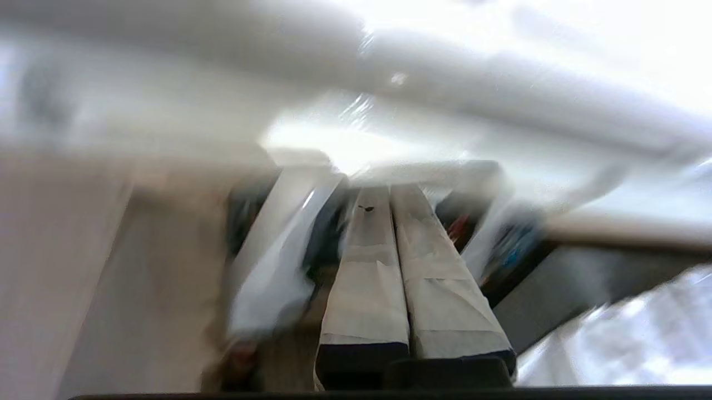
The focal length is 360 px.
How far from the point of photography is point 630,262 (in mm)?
1089

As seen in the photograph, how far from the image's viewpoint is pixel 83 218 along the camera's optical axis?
67.9 centimetres

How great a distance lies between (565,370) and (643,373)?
16.2 centimetres

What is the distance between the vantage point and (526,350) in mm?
1057

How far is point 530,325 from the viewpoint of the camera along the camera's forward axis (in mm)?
1072

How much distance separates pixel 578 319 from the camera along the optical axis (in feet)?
3.19

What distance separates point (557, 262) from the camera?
41.08 inches

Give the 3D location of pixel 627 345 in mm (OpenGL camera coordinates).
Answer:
(670, -347, -893)

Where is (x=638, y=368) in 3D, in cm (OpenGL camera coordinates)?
(66.9, -38.9, -85.7)

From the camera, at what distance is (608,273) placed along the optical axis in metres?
1.04

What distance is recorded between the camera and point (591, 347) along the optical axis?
0.92m

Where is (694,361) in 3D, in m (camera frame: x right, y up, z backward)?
(0.823, -0.380, -0.881)

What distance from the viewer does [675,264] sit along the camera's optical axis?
1138 mm
